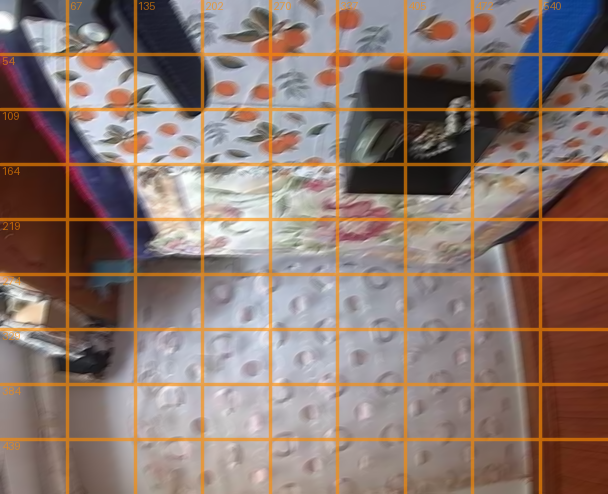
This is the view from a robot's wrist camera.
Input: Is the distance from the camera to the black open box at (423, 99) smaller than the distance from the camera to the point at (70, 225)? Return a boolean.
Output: True
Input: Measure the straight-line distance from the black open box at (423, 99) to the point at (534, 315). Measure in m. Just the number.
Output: 1.30
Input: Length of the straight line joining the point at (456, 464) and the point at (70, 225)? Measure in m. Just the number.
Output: 2.51
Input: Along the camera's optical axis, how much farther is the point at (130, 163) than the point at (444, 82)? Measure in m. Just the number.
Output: 0.13
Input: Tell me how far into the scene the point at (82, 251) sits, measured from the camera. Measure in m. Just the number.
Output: 1.68
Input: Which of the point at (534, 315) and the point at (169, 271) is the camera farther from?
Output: point at (169, 271)
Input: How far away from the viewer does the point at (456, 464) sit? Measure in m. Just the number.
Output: 1.87
